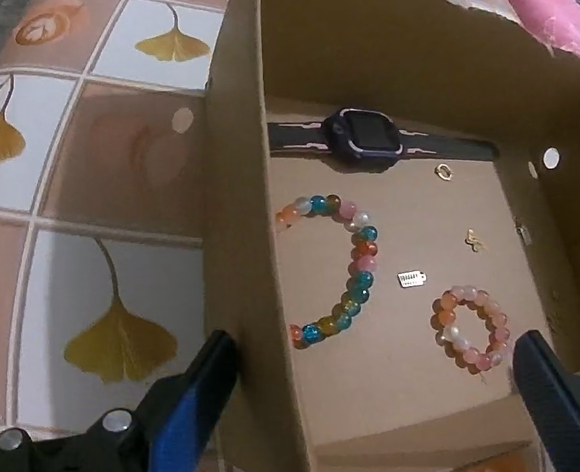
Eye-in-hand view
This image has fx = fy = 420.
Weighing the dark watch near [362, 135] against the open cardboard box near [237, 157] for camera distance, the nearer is the open cardboard box.
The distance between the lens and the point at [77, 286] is 7 inches.
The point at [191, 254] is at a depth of 8 inches.
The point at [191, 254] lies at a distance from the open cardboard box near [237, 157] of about 3 inches.
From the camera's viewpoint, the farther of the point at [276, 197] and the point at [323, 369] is the point at [276, 197].
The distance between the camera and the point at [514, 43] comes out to 9 inches.
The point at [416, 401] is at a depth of 8 inches.
